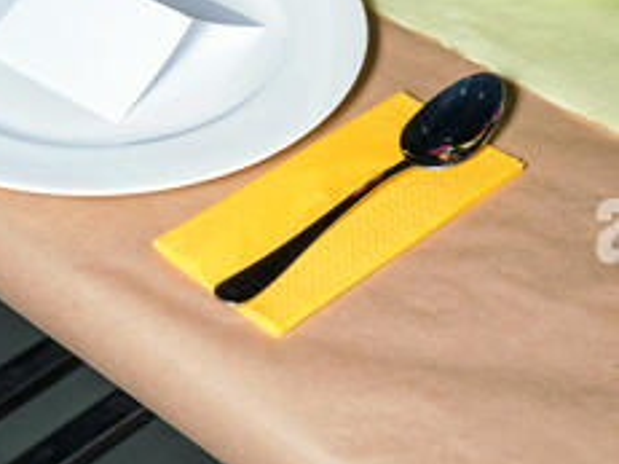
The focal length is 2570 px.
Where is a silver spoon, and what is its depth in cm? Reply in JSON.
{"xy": [419, 148], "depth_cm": 128.9}
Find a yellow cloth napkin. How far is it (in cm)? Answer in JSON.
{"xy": [314, 197], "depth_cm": 126.3}
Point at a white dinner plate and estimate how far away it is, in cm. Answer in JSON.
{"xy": [180, 105], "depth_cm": 131.3}
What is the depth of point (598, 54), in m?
1.359
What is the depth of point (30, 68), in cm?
133.4
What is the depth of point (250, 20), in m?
1.373
